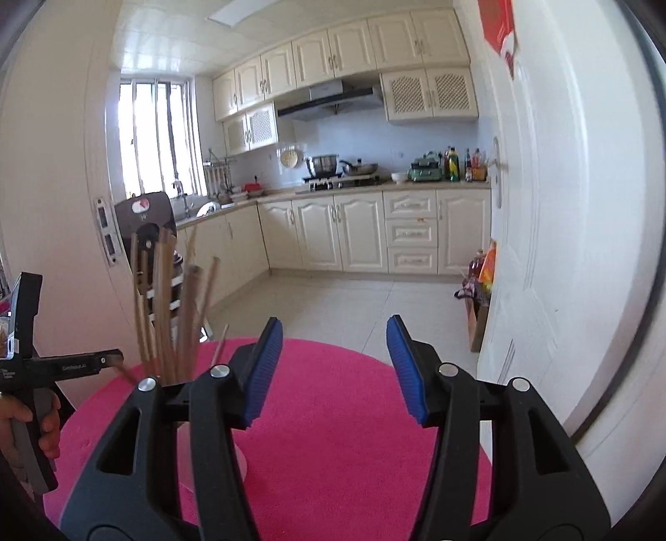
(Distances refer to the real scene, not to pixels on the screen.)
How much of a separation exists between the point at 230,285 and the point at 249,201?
2.585ft

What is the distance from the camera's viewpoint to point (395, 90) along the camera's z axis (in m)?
1.71

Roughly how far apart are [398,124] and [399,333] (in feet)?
7.50

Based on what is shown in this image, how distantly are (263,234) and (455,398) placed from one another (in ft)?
8.18

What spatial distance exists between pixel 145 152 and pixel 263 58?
57.12 inches

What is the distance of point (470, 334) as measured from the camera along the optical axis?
4.007ft

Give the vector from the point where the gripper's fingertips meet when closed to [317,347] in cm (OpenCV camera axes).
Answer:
(-2.6, 9.6, 22.6)

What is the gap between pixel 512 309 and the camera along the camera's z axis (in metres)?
0.57

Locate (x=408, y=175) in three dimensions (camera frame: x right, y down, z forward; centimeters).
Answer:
(58.2, -63.7, 190.5)

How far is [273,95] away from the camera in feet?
6.62

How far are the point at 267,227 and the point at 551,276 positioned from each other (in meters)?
2.31

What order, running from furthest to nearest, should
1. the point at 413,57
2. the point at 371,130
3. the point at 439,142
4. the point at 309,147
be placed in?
the point at 309,147 → the point at 371,130 → the point at 439,142 → the point at 413,57

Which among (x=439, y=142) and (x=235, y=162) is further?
(x=235, y=162)

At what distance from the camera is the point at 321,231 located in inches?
85.33

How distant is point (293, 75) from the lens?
1.87 metres

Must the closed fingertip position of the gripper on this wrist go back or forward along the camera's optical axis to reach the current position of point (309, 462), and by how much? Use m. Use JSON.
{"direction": "forward", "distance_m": 0.053}

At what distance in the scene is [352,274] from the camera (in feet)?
7.22

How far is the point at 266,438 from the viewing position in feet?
0.69

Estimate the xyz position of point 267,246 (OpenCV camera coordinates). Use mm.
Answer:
(-670, -94, 2470)

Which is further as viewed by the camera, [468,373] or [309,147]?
[309,147]

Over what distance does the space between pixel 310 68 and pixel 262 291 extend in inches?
80.40

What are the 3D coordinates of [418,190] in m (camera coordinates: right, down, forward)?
(0.591, -0.469, 1.729)

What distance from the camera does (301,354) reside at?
344 millimetres

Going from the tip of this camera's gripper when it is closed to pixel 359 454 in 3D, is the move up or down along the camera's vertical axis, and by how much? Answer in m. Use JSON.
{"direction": "down", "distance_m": 0.149}

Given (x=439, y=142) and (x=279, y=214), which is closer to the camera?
(x=439, y=142)

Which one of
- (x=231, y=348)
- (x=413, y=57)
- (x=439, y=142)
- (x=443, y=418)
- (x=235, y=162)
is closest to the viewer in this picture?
(x=443, y=418)

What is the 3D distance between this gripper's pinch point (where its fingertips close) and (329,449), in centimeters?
16.4
